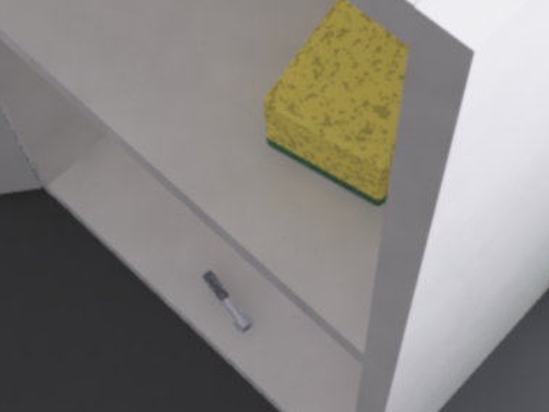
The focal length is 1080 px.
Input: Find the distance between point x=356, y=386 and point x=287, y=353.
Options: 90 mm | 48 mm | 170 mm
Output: 48 mm
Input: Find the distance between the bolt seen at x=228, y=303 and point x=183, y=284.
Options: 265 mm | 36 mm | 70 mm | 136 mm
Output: 36 mm
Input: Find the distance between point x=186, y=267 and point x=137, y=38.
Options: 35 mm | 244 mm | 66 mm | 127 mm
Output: 244 mm
